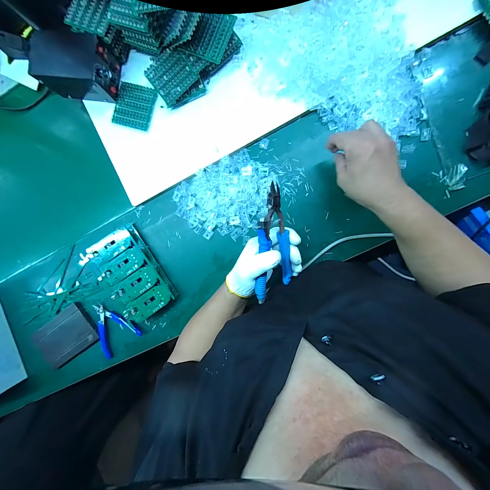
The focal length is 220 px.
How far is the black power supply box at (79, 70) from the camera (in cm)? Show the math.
Endpoints: (28, 67), (120, 68)
True size ≈ 18.6 cm
Size in the image = sqrt((120 - 28)^2 + (68 - 67)^2) = 92 px
Distance from the camera = focal length * true size / size in the image = 220 * 18.6 / 92 = 44.5 cm
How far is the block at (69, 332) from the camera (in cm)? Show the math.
Endpoints: (40, 355), (91, 319)
True size ≈ 13.8 cm
Size in the image = sqrt((91 - 40)^2 + (355 - 319)^2) = 62 px
Distance from the camera = focal length * true size / size in the image = 220 * 13.8 / 62 = 49.0 cm
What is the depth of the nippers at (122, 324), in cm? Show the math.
Endpoints: (93, 306), (142, 334)
True size ≈ 12.2 cm
Size in the image = sqrt((142 - 93)^2 + (334 - 306)^2) = 56 px
Distance from the camera = focal length * true size / size in the image = 220 * 12.2 / 56 = 47.9 cm
